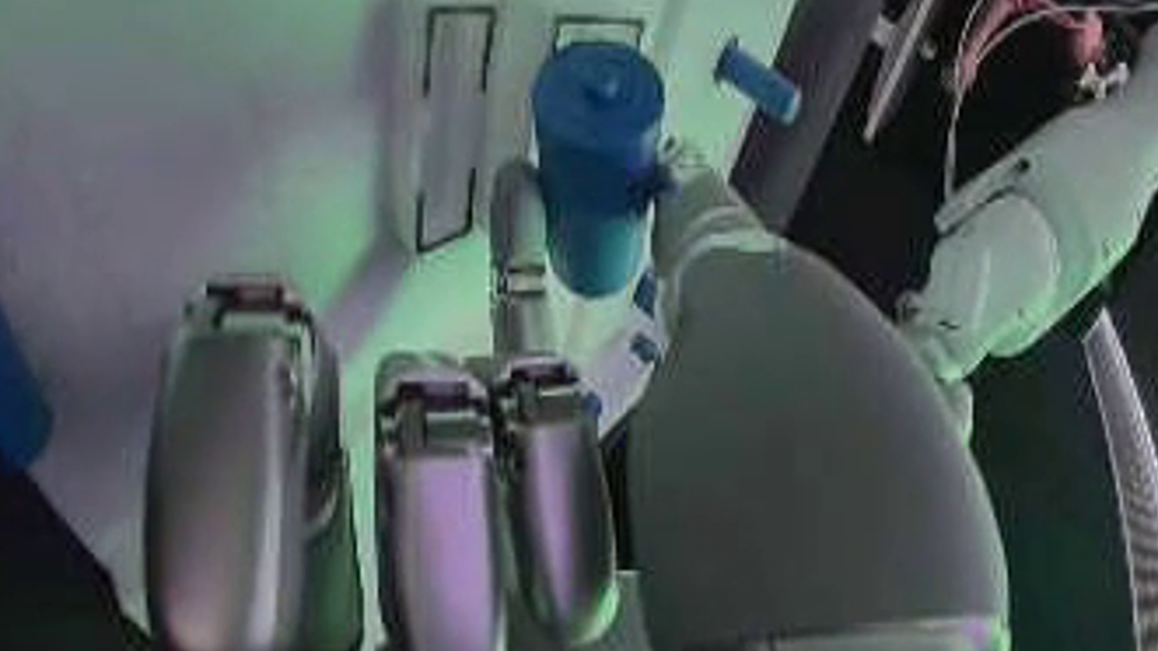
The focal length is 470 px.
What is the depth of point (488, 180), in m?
0.130
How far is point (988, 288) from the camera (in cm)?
26.1
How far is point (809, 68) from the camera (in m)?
0.388
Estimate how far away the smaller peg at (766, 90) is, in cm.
20.9
